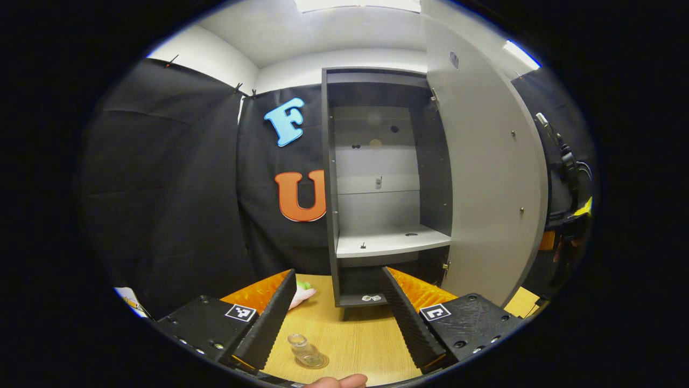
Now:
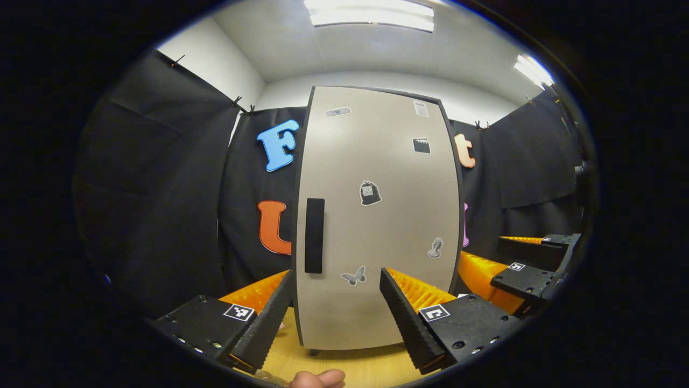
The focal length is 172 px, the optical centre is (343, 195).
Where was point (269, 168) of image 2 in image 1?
[280, 143]
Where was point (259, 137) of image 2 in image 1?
[266, 116]
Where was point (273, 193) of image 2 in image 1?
[288, 165]
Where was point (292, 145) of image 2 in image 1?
[299, 120]
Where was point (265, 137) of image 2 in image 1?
[272, 116]
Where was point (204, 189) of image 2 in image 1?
[221, 172]
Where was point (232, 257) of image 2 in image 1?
[255, 232]
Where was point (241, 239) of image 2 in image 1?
[262, 214]
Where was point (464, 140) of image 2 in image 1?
hidden
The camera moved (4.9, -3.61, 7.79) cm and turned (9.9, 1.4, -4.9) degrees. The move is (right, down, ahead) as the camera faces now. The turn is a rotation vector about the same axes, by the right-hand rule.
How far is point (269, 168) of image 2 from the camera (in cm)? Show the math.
Match in image 1: (280, 143)
Lens distortion: too large to triangulate
Depth by eye ≈ 90.4 cm
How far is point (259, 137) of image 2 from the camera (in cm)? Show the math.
Match in image 1: (266, 116)
Lens distortion: too large to triangulate
Depth by eye ≈ 94.6 cm
